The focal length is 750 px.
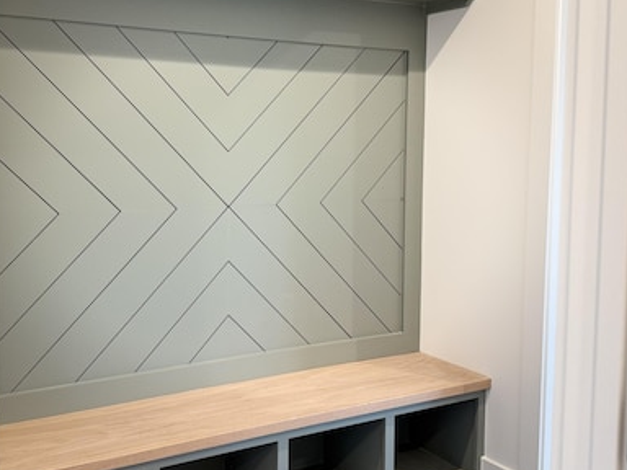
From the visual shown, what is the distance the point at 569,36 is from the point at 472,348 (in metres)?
2.30

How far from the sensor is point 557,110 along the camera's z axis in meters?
2.65

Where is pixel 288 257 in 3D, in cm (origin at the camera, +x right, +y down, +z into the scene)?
(-10, 8, 290)

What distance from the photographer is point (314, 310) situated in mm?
2984

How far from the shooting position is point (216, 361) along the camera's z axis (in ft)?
9.06

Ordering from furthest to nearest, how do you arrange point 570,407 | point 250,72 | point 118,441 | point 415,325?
point 415,325 → point 250,72 → point 118,441 → point 570,407

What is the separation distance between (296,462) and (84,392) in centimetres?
95

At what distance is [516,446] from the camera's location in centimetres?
288

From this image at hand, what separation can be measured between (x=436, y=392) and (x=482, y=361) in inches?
11.5

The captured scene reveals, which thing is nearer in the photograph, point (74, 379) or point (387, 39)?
point (74, 379)

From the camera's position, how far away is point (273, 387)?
2768 millimetres

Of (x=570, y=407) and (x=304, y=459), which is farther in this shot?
(x=304, y=459)

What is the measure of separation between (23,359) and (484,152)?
71.8 inches

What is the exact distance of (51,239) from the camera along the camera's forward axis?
2.39 meters

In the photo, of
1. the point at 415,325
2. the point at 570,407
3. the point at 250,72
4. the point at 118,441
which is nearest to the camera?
the point at 570,407

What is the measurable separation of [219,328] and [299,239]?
467 millimetres

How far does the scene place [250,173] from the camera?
278 cm

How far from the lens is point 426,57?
3.14 m

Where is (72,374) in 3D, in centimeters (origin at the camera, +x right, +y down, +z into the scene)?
(-80, 46, 247)

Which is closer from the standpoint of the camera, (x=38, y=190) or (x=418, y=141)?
(x=38, y=190)

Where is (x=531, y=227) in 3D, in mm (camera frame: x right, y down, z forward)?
(781, -28, 2757)

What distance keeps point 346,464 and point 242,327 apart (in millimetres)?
684

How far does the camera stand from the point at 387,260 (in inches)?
124
